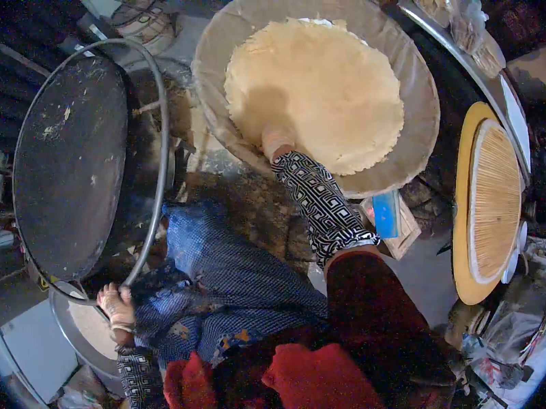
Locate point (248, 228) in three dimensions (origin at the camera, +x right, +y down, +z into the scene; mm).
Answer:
(-98, 99, 849)

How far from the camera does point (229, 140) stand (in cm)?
44.1

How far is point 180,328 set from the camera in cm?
40.6

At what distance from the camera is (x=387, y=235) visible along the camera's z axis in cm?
56.5

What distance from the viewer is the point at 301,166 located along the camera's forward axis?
1.290 ft

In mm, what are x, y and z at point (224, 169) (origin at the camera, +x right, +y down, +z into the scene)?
(-207, -150, 872)

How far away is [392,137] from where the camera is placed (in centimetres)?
57.7

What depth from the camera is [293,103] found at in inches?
22.44

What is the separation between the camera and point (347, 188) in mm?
547

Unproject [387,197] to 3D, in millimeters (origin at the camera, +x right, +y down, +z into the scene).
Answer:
(342, -20, 558)

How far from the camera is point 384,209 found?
22.05 inches

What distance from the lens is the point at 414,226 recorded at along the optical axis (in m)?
0.59
